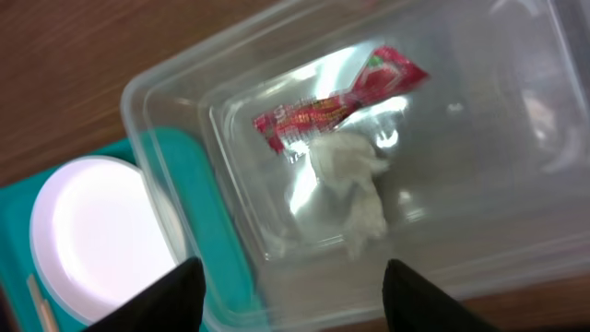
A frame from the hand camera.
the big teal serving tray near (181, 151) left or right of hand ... left
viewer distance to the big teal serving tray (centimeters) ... 23.9
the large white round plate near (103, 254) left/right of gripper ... left
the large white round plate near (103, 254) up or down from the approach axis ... down
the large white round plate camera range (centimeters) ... 31.8
